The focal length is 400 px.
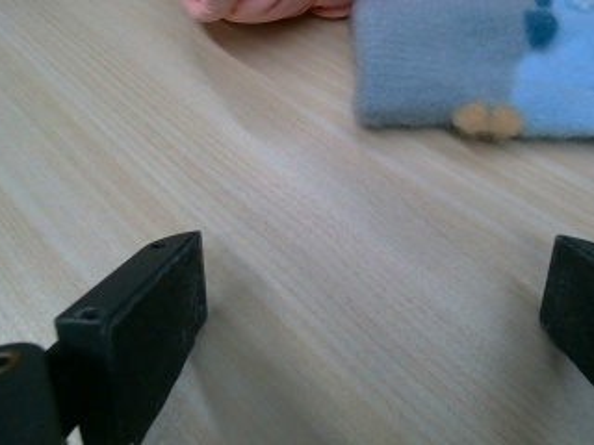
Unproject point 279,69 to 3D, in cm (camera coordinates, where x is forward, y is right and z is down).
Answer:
(14.5, -0.6, -5.5)

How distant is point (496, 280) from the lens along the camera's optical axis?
0.10 metres

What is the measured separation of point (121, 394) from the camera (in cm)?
6.3

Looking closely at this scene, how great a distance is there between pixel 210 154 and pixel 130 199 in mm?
27

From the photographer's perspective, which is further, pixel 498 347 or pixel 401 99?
pixel 401 99

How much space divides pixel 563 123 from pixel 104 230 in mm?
139

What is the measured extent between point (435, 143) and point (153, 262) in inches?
3.59

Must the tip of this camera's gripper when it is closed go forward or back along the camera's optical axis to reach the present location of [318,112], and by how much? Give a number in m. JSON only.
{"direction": "forward", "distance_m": 0.023}

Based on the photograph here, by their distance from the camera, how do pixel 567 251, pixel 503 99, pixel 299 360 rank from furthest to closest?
pixel 503 99 → pixel 299 360 → pixel 567 251

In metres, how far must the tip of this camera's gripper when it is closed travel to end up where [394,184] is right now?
0.02

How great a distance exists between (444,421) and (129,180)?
10.9 cm

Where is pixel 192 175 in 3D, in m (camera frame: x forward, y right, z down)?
(0.126, -0.032, -0.014)

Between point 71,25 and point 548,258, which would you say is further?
point 71,25

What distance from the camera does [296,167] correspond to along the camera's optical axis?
0.12 metres

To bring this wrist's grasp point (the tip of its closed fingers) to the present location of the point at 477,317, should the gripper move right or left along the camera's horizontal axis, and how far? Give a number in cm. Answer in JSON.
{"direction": "right", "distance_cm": 2.7}

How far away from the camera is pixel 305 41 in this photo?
0.495ft

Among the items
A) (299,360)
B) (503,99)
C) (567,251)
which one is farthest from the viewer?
(503,99)

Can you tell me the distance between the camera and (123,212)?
0.400 feet

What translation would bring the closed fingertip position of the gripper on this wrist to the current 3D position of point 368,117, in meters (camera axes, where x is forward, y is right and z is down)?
(0.014, 0.003, -0.041)

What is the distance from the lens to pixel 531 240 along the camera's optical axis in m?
0.11

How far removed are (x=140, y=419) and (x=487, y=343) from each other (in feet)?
0.26

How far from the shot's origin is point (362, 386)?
9.4cm

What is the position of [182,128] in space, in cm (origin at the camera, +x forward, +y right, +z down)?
(13.5, -3.7, -3.1)

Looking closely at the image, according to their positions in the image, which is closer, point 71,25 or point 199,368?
point 199,368

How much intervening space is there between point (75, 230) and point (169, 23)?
91mm

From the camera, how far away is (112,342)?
0.06 m

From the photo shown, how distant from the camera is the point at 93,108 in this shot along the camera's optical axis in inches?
5.60
